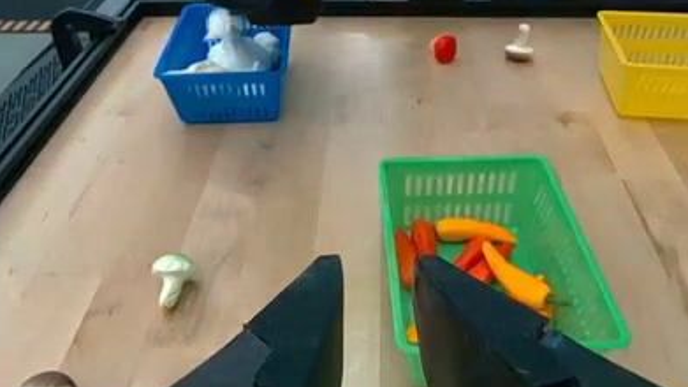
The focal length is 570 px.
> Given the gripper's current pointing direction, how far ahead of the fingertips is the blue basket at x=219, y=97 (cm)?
roughly 40.1 cm
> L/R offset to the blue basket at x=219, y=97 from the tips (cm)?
left: 10.6 cm
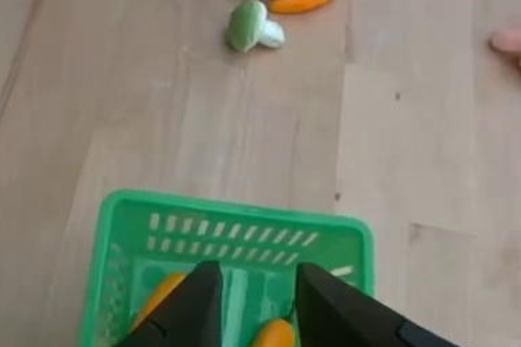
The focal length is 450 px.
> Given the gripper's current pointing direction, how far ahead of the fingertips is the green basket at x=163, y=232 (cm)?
roughly 8.7 cm
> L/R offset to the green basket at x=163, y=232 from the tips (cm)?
left: 3.5 cm
